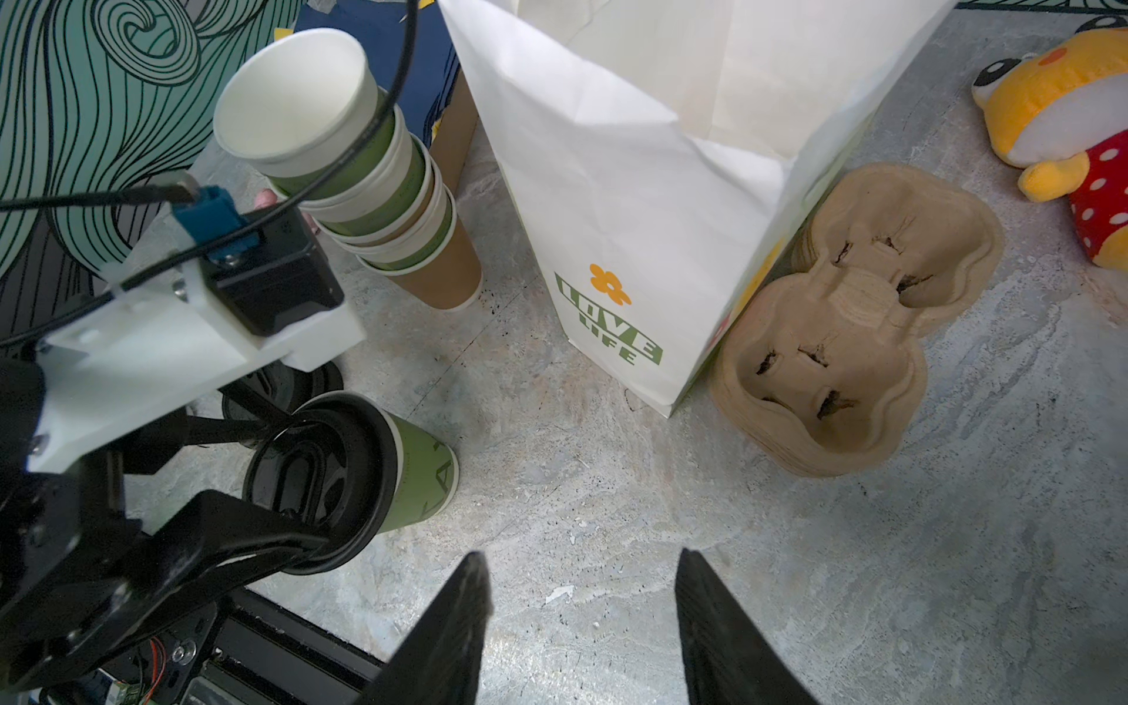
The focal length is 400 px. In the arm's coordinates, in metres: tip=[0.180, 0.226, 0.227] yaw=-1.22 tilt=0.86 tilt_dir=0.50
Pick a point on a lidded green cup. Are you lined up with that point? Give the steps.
Lidded green cup: at (391, 470)
Going straight down, the gripper lands at: (624, 534)
Offset right in the picture ≈ -0.125 m
Offset up in the picture ≈ 0.035 m
Picture right, in the arm's axes = (cos(yaw), sin(yaw)) = (cos(-1.22), sin(-1.22)) = (0.344, -0.939)
Picture up, in the arm's axes = (-sin(yaw), cos(yaw)) = (0.939, 0.344)
Move = offset right * picture right + offset up * picture up = -0.125 * (0.344, -0.939) + 0.035 * (0.939, 0.344) = (-0.010, 0.129) m
Target = tip + move = (0.180, 0.226) + (-0.010, 0.129) = (0.170, 0.355) m
Distance to move = sqrt((-0.010)^2 + 0.129^2) = 0.129 m
Lined up (within 0.02 m)? 0.129 >= 0.02, so no
